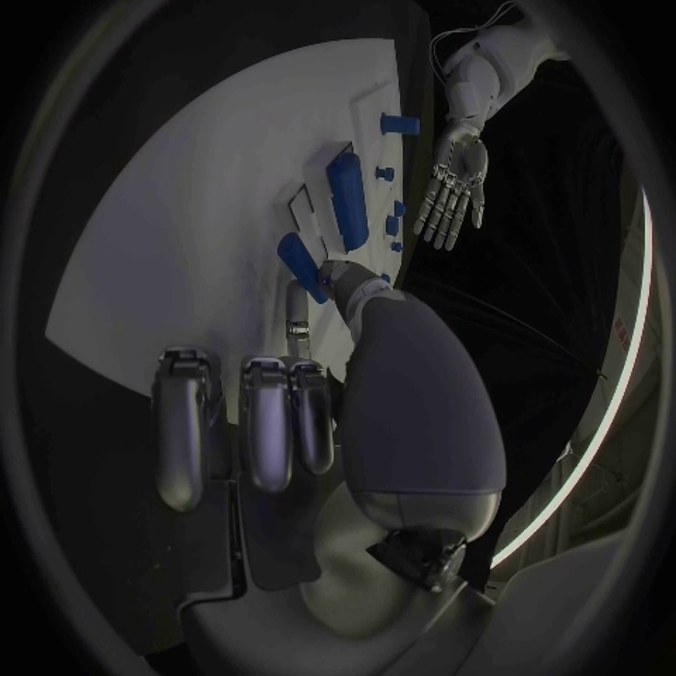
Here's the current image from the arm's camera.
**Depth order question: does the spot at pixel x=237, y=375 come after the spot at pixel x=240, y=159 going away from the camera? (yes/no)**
yes

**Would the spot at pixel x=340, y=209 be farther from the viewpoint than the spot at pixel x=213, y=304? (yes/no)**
yes

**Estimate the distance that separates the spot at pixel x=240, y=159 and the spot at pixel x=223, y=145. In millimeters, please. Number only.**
11

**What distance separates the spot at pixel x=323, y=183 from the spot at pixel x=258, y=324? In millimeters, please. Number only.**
88

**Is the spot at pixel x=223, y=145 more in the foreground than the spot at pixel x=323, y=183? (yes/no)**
yes

